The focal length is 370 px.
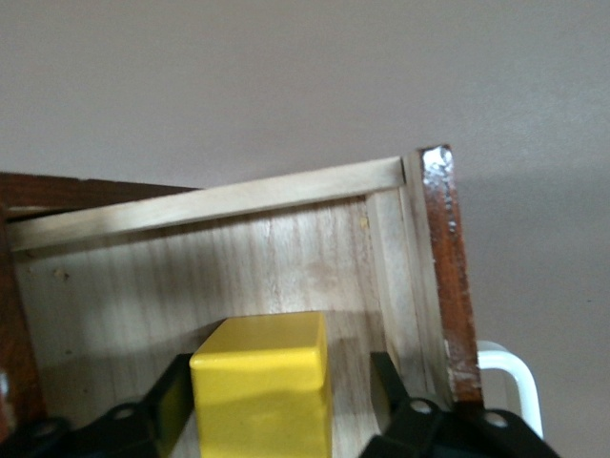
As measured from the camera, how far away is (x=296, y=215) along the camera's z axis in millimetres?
174

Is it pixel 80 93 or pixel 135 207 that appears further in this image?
pixel 80 93

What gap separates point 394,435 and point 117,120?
312 mm

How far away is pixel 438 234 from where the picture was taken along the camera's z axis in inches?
4.24

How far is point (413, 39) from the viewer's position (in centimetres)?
27.4

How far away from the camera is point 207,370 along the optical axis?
13.5 cm

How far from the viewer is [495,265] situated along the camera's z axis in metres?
0.280

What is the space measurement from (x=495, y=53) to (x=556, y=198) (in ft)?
0.382

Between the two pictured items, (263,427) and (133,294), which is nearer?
(263,427)

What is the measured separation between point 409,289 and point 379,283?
30 mm

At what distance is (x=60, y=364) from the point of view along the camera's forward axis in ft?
0.608

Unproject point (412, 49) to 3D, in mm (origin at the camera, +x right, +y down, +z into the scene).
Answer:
(79, -136, 275)

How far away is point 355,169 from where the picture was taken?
12.4 cm

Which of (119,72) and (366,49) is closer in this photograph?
(366,49)

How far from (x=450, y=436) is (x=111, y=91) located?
1.094ft

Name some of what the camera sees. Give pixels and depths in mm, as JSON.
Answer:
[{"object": "yellow block", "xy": [256, 367], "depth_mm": 134}, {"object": "white handle", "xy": [524, 377], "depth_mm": 145}]

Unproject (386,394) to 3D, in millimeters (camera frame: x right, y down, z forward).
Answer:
(26, 55, 123)

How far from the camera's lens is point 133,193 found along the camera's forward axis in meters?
0.171
